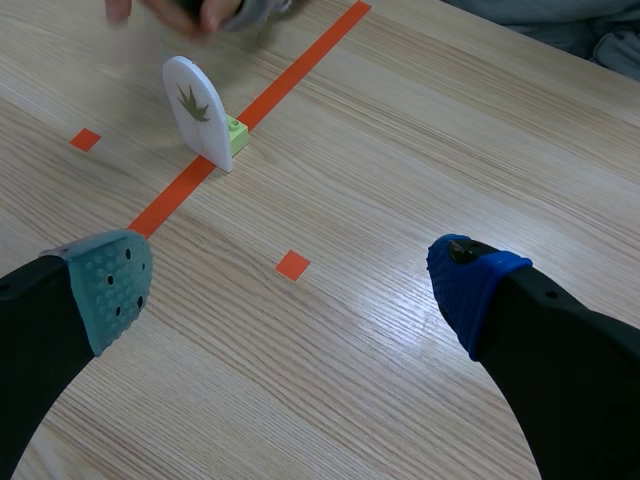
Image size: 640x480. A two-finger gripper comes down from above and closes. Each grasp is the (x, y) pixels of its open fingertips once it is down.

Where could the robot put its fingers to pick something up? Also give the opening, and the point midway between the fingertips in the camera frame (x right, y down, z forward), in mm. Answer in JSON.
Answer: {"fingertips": [[171, 113], [226, 87]], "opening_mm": 46, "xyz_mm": [-93, -102, 288]}

